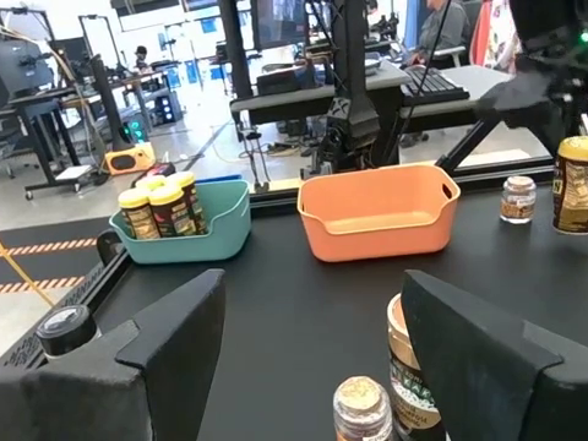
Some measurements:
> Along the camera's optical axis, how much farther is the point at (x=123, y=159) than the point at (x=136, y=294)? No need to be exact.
3.43 meters
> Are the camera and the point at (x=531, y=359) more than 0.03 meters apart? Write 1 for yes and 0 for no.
1
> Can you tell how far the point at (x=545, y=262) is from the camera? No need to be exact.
0.48 meters
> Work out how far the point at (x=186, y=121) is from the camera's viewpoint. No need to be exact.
5.10 meters
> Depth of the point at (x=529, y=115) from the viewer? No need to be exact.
0.40 meters
